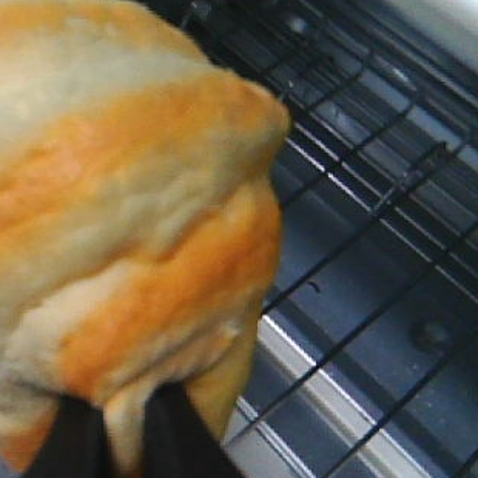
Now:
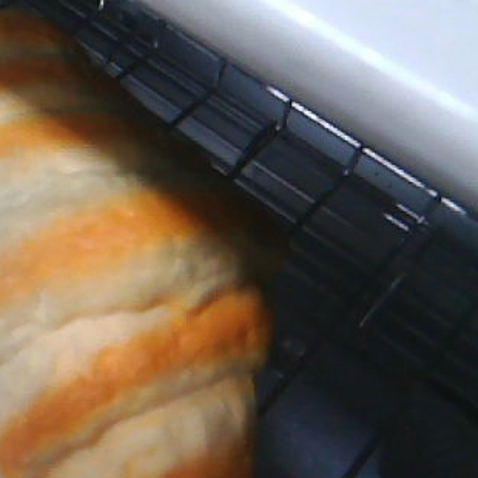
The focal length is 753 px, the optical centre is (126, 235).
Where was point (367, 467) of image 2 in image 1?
on the gripper
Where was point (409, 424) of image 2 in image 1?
on the gripper
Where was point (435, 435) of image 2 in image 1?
on the gripper
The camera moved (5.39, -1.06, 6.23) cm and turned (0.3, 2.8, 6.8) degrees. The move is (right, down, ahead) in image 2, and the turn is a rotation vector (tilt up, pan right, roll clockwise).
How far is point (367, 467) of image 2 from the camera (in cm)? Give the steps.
Match in image 1: it moves with the camera, so can't triangulate
Depth by eye ≈ 11.3 cm
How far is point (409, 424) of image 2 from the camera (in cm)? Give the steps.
Match in image 1: it moves with the camera, so can't triangulate
Depth by eye ≈ 9.8 cm
